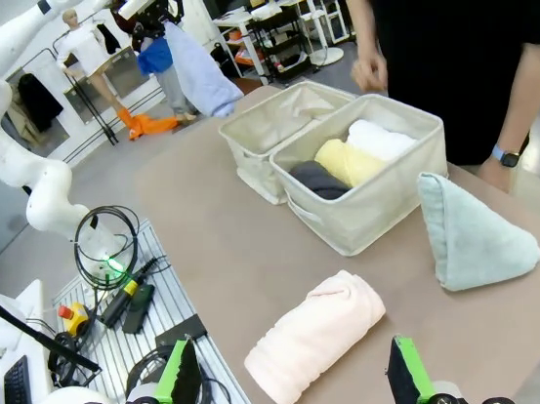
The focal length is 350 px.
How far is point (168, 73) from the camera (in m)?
2.947
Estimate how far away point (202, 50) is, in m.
0.623
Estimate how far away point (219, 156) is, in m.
0.990
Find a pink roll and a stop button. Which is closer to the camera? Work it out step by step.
Pink roll: at (316, 335), depth ≈ 47.2 cm
Stop button: at (74, 318), depth ≈ 88.7 cm
Compare the depths: 47.2 < 88.7
Closer: pink roll
